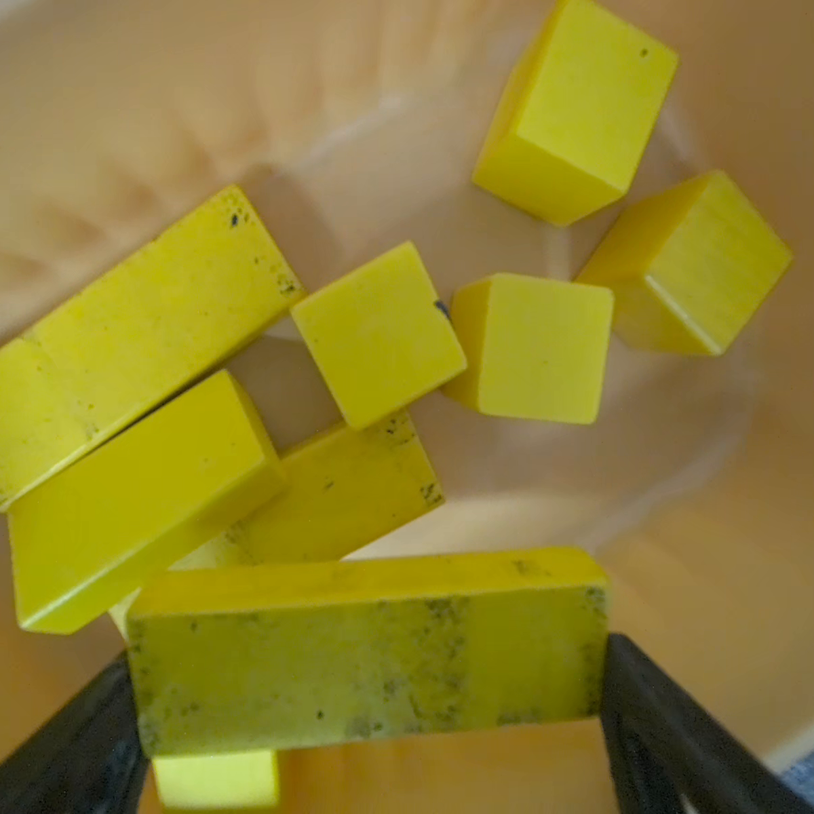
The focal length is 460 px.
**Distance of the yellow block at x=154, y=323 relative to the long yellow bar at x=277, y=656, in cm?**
7.6

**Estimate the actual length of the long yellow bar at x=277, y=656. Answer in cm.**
8.4

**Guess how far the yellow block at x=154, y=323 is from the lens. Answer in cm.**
11.0

